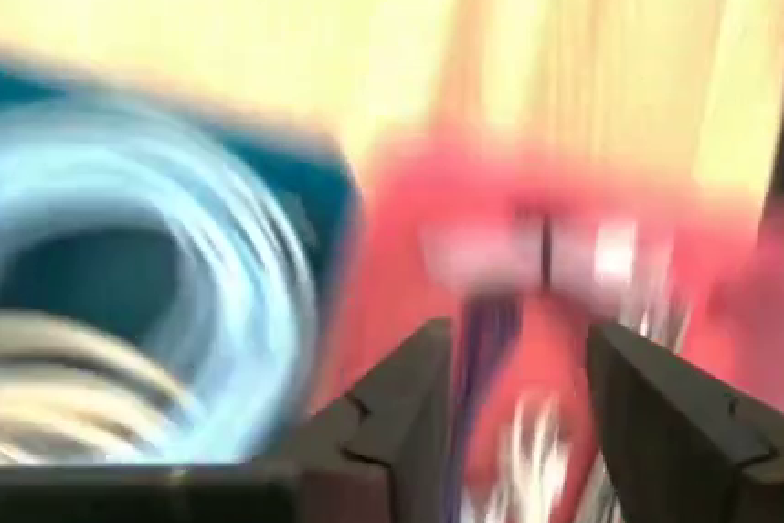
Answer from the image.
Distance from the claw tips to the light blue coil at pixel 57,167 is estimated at 227 millimetres.
